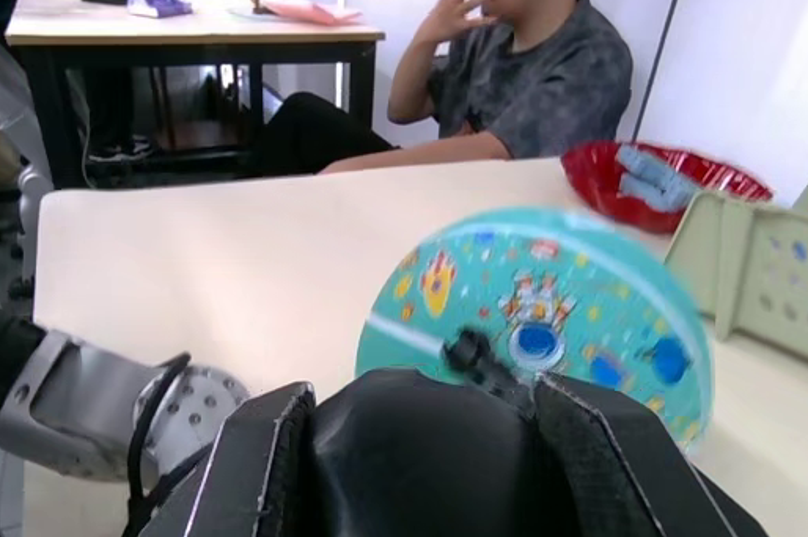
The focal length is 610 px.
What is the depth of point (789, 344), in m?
0.465
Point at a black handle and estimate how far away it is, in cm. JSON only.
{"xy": [436, 522], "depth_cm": 7.2}
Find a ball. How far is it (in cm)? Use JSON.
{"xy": [552, 305], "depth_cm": 24.7}
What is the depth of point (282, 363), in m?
0.435
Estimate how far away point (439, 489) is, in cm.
7.5
